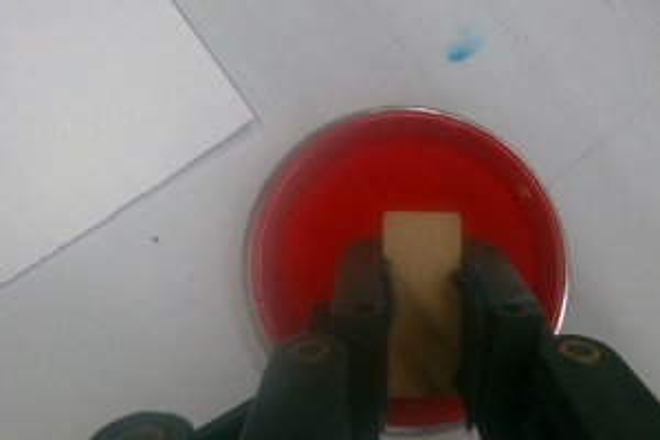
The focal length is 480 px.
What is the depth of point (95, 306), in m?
0.12
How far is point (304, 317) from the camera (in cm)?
11.2
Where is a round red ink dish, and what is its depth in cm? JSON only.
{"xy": [392, 159], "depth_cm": 12.0}
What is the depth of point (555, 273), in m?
0.12
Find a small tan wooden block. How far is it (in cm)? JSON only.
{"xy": [421, 236], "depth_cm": 9.3}
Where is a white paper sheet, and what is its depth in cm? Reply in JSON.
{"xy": [75, 95], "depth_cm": 12.3}
